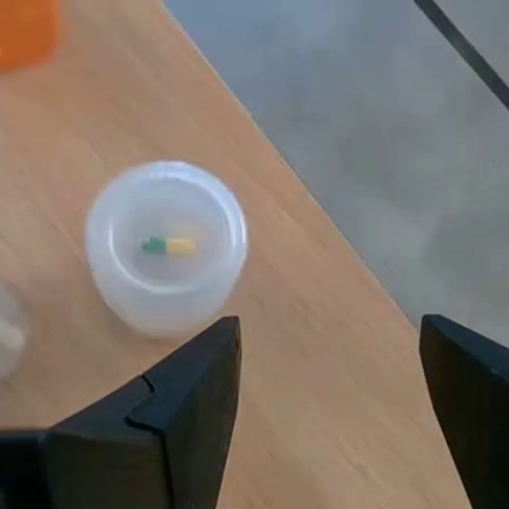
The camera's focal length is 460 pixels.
Question: After the wrist spins the camera 360 degrees about its viewing axis, where does the white cap near (164, 202) appear, right or left?
Answer: Left.

Question: Discarding the one that sits higher in the picture, which of the orange bottle near (0, 33) or the white cap near (164, 202) is kept?
Answer: The white cap.

Question: If the gripper pulled the white cap near (164, 202) sideways toward itself, which way would the white cap near (164, 202) slide, left or right, from the camera's view?
Answer: Right.

